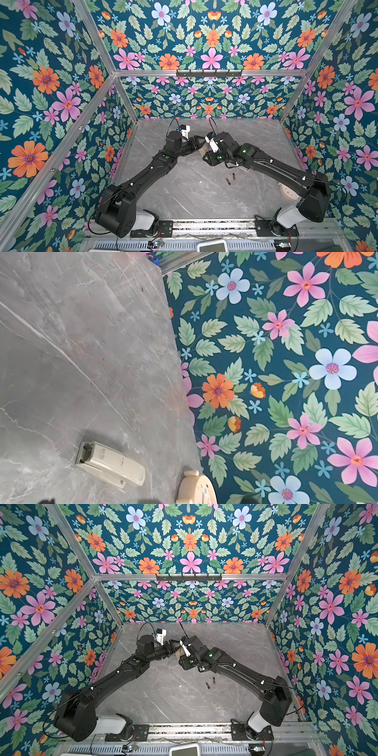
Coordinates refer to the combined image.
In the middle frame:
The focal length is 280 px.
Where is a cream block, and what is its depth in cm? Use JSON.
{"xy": [110, 464], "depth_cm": 37.0}
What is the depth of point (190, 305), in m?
0.808
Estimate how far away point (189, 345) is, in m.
0.805
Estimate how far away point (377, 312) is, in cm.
59.0
